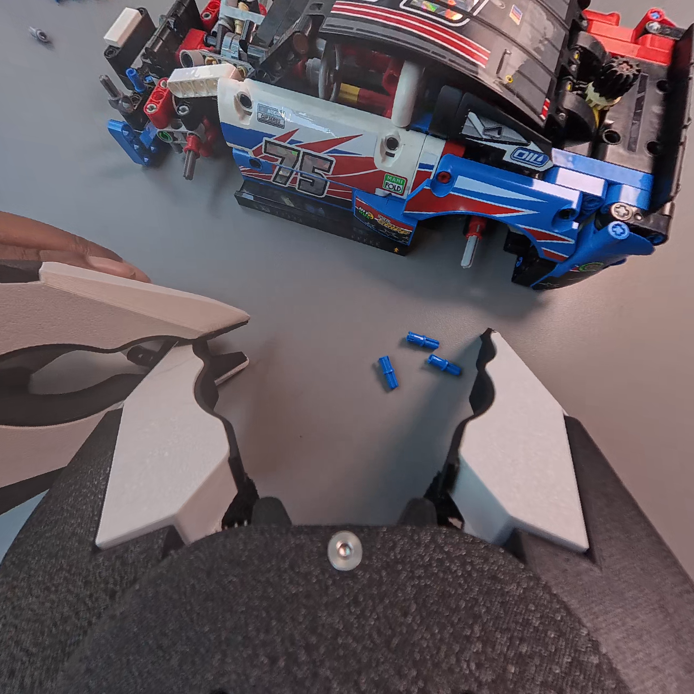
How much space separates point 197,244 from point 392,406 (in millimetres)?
133

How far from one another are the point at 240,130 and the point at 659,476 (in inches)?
9.53

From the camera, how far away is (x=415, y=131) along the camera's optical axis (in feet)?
0.38

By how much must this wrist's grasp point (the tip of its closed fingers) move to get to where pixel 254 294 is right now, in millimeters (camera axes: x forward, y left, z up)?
(-2, 48, 13)

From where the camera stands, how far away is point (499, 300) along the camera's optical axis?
0.490 feet

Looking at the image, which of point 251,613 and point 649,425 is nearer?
point 251,613

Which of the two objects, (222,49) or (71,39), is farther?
(71,39)

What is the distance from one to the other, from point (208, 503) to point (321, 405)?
3.03 inches

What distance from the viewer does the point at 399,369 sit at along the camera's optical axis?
5.57 inches

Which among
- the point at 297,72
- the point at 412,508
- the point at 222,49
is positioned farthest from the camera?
the point at 222,49

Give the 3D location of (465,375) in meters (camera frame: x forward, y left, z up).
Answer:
(0.141, -0.057, -0.014)

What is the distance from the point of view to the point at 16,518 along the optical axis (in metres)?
0.13

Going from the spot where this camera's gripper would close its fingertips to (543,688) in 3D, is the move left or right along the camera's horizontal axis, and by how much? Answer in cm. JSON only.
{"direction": "right", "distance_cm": 2.5}

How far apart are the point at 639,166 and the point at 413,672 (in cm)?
16.8

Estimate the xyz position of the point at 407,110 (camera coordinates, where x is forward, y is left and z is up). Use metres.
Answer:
(0.108, -0.022, 0.088)

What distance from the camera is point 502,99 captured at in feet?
0.32

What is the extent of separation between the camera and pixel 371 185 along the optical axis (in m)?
0.13

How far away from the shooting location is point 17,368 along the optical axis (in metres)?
0.10

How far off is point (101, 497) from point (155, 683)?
0.04 meters

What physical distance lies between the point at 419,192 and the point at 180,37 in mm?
152

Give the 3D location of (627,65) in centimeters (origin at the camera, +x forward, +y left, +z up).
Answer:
(10.6, -10.2, 10.2)

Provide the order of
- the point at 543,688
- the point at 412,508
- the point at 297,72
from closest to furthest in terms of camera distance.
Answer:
1. the point at 543,688
2. the point at 412,508
3. the point at 297,72

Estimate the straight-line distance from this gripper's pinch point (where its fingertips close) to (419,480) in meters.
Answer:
0.08

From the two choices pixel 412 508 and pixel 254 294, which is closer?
pixel 412 508

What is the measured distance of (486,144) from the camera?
10.6cm

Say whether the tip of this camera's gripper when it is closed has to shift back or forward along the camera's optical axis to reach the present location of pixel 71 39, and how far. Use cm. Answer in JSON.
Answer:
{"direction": "forward", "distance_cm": 3.5}

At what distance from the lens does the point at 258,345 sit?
0.14 meters
